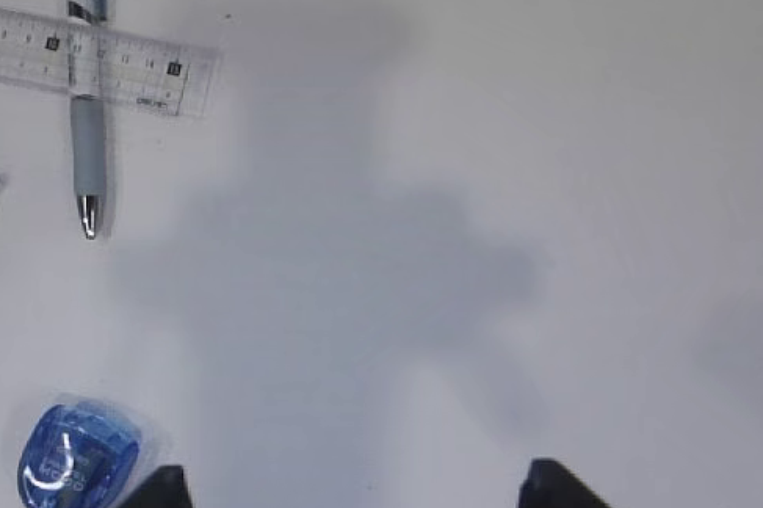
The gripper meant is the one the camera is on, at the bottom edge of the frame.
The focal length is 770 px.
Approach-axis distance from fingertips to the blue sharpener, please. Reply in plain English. Ignoring sideways offset, the blue sharpener is ahead of the fingertips along the gripper's pointing direction by 14.0 cm.
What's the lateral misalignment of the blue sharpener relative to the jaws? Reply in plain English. To be in line with the blue sharpener, the fingertips should slide 9.6 cm to the left.
